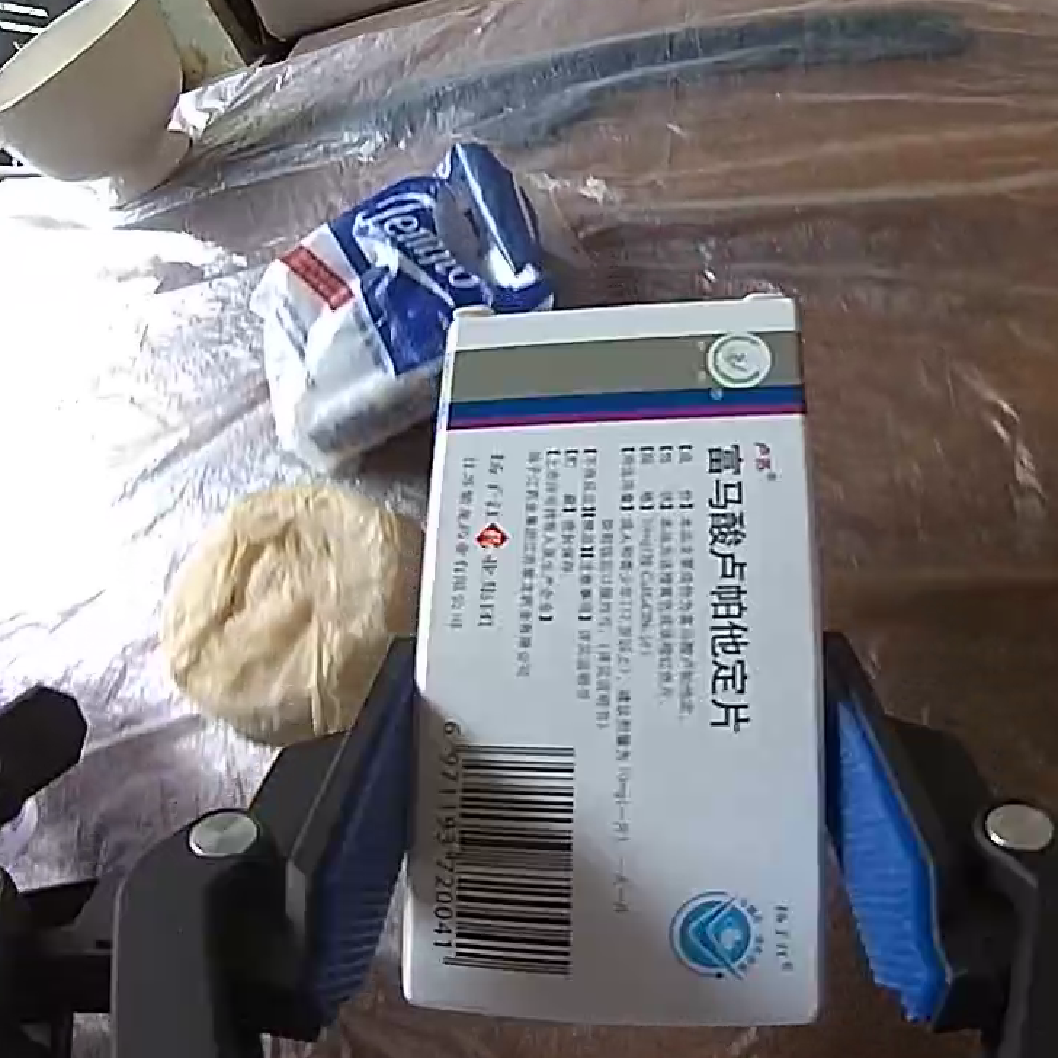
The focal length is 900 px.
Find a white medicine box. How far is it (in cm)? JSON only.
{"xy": [624, 663], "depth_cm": 10.4}
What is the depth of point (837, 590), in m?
0.157
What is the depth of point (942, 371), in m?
0.176
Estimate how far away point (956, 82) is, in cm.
22.6
